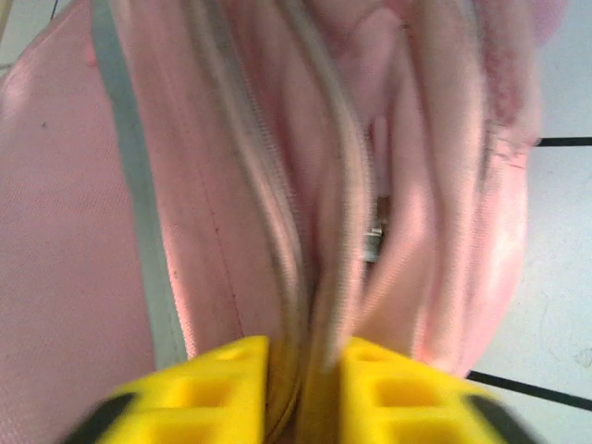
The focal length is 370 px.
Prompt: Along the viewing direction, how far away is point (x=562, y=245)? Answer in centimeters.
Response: roughly 14.1 cm

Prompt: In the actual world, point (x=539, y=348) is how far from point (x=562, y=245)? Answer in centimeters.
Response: roughly 4.1 cm

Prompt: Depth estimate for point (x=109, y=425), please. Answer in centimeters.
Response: roughly 5.6 cm

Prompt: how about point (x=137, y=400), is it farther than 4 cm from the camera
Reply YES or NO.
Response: YES

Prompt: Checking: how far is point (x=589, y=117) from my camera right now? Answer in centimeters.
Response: roughly 14.5 cm

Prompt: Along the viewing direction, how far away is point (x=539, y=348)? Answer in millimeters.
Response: roughly 138 mm

